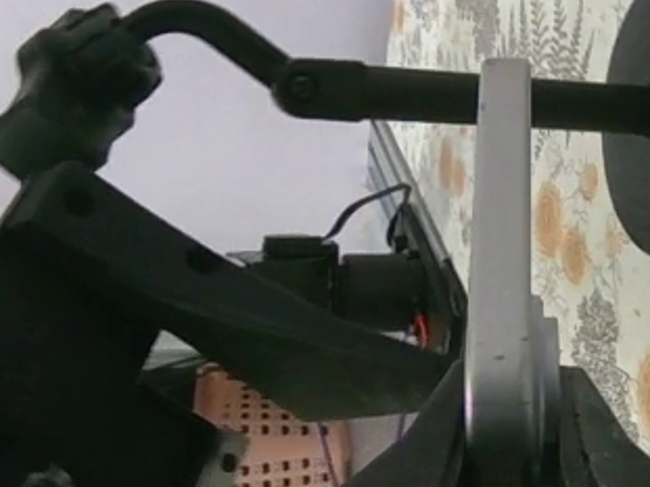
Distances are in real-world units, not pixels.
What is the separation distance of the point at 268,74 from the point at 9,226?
0.092m

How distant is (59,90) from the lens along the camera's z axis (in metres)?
0.272

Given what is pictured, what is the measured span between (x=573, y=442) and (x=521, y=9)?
0.449m

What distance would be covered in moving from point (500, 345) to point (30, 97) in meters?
0.189

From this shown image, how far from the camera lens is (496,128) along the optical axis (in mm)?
130

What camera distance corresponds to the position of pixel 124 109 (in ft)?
0.938

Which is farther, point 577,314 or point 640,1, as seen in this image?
point 577,314

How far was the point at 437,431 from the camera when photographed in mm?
106

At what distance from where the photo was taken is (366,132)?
3.250ft

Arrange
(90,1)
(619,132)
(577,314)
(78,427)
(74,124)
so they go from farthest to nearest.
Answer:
(90,1)
(577,314)
(619,132)
(74,124)
(78,427)

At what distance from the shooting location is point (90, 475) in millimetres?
249

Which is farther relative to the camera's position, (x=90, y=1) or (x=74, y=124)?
(x=90, y=1)

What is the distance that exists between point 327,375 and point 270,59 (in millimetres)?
104

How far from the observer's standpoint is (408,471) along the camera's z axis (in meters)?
0.095

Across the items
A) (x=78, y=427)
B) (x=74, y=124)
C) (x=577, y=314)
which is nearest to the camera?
(x=78, y=427)

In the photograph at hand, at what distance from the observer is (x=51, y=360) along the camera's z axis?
24.5cm

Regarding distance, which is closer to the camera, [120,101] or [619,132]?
[120,101]

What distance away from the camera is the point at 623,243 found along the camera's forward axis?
0.381 meters

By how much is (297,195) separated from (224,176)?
0.079 meters

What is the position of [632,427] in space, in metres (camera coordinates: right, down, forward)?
(0.130, 0.079, 0.367)

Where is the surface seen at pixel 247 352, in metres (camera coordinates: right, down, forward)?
(-0.019, 0.029, 0.248)

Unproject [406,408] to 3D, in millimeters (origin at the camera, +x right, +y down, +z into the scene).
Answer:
(23, 45, 246)

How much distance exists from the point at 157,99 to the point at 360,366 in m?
0.755
